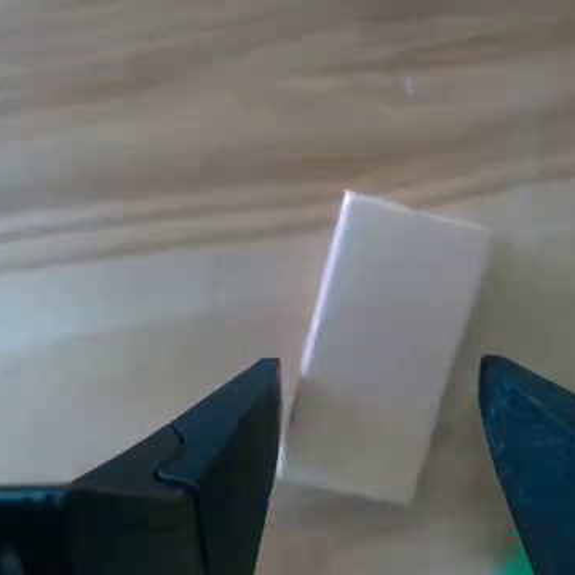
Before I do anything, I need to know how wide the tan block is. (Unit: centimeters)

~3.1 cm

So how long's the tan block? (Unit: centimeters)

~6.2 cm

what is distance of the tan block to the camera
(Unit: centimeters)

~10.8 cm

